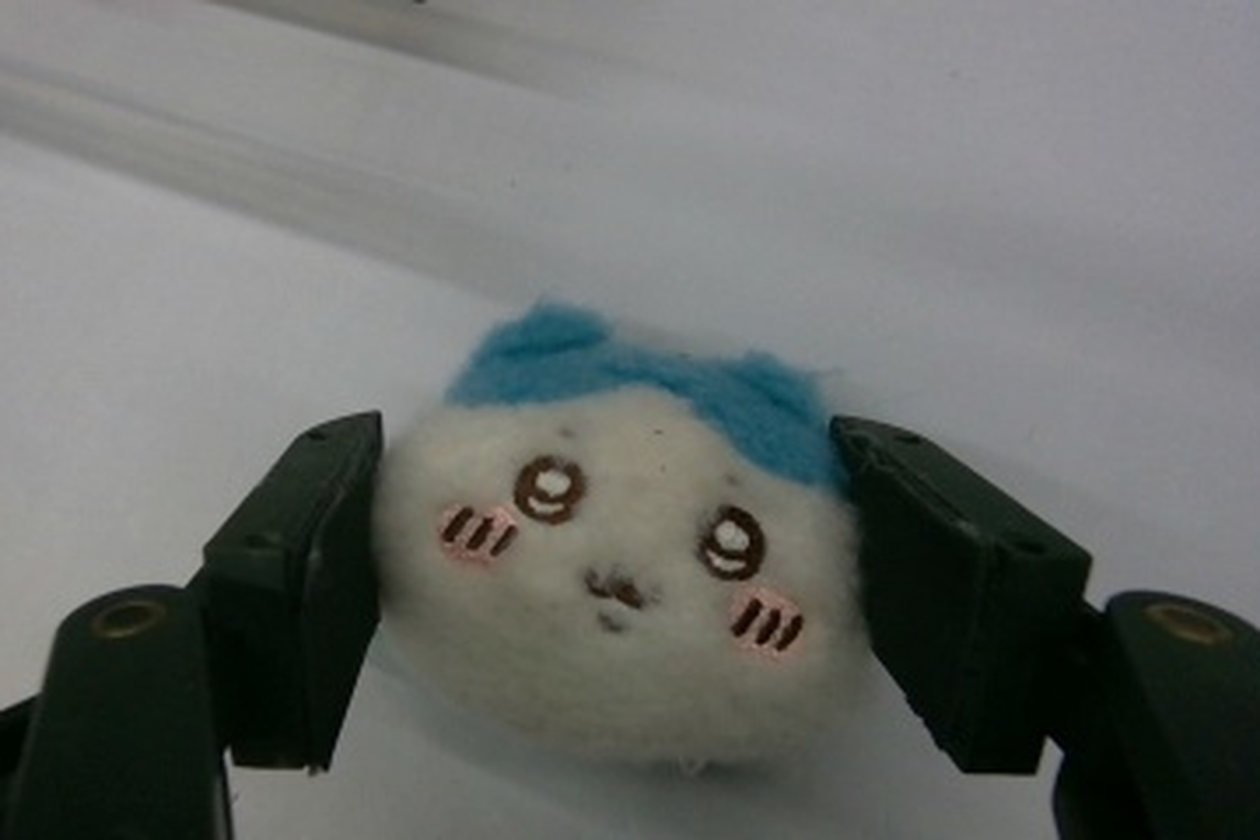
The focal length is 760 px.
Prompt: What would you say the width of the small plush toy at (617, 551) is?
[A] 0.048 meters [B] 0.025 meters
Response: A

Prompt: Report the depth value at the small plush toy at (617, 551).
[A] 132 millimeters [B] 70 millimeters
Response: B

